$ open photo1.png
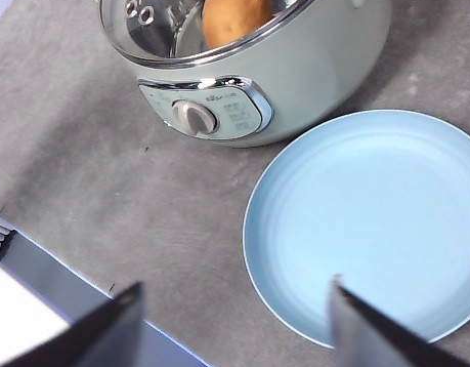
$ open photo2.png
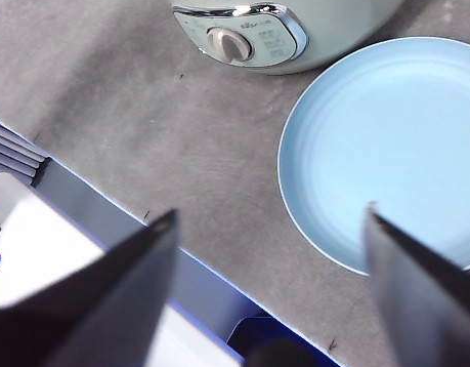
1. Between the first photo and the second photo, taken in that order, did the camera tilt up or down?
down
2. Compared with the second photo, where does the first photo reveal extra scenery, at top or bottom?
top
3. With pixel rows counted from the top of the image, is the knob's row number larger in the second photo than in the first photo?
no
